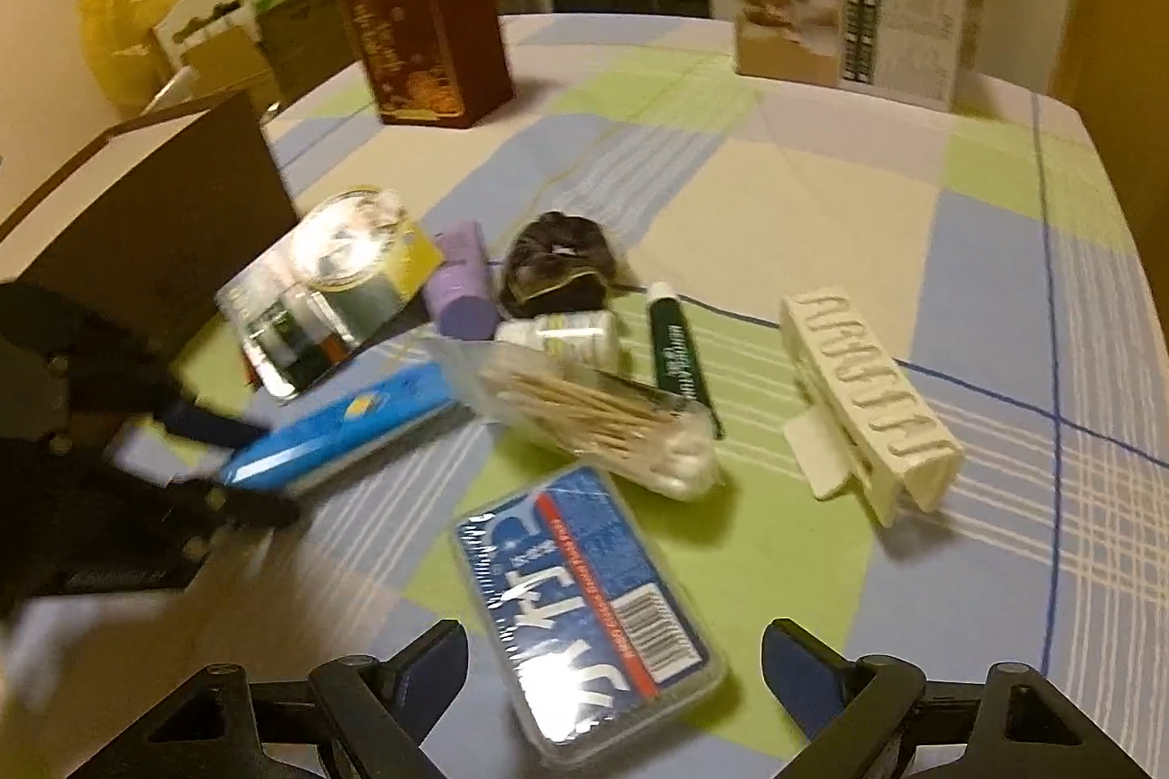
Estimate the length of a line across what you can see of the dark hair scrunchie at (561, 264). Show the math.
Actual span ≈ 5.2 cm
Opposite edges: (503, 264), (616, 264)
Span in pixels = 616 - 503 = 113 px
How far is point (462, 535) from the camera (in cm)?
19.0
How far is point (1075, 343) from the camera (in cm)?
24.0
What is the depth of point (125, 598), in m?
0.227
